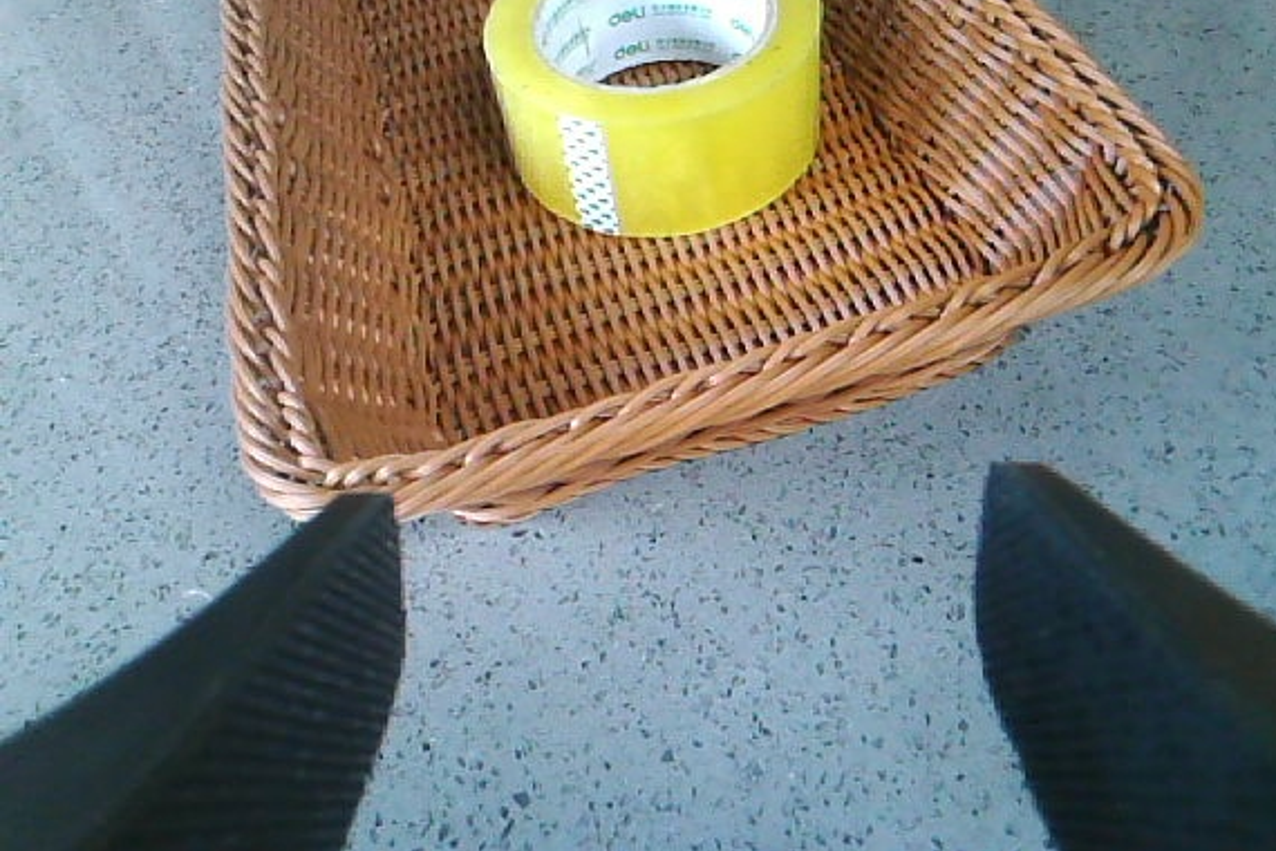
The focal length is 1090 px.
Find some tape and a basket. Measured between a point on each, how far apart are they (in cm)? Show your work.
Tape: at (674, 160), depth: about 33.0 cm
Basket: at (451, 350), depth: about 32.9 cm
Gap in the image plane: about 8.8 cm
Depth gap = 33.0 - 32.9 = 0.1 cm
Straight-line distance = sqrt(gap in the image plane^2 + depth gap^2) = sqrt(8.8^2 + 0.1^2) = 8.8 cm
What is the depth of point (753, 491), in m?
0.304
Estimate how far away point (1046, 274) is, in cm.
26.2
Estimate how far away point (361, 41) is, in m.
0.431
